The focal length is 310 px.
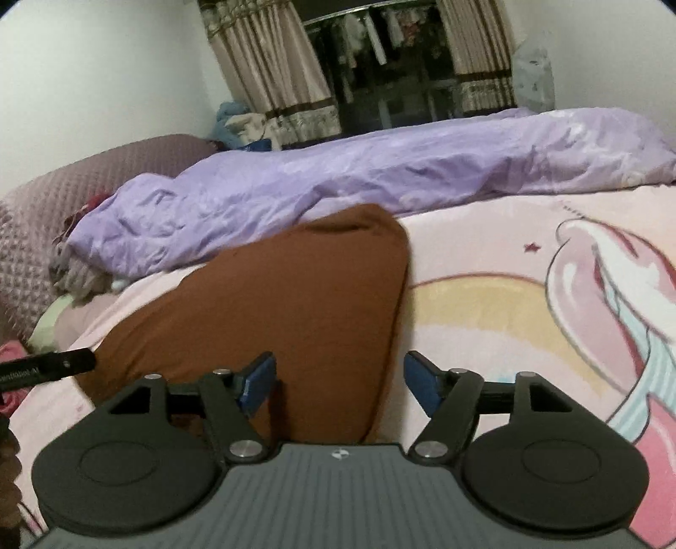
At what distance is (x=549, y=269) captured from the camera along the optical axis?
0.308m

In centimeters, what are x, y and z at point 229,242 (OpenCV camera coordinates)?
(-22.6, -8.0, 60.7)

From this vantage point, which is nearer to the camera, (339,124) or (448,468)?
(448,468)

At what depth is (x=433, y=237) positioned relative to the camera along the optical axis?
0.447 meters

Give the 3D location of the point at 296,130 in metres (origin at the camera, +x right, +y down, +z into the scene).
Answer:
(-0.342, -1.163, 2.219)

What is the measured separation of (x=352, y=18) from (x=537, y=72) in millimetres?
1753

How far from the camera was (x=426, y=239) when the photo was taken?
44.6 centimetres

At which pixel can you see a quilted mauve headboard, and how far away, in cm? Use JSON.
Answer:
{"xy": [85, 178], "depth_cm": 103.7}

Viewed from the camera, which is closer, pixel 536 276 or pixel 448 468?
pixel 448 468

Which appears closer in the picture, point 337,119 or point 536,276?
point 536,276

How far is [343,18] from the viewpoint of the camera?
2234 mm

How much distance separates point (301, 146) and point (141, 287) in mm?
1948

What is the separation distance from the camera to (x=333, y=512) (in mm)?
41

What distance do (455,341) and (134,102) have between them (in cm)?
238.1

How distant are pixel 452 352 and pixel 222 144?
2.487 metres

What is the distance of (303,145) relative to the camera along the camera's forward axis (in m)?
2.257

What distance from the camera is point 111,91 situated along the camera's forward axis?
4.450 ft

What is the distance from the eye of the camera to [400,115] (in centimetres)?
298.5
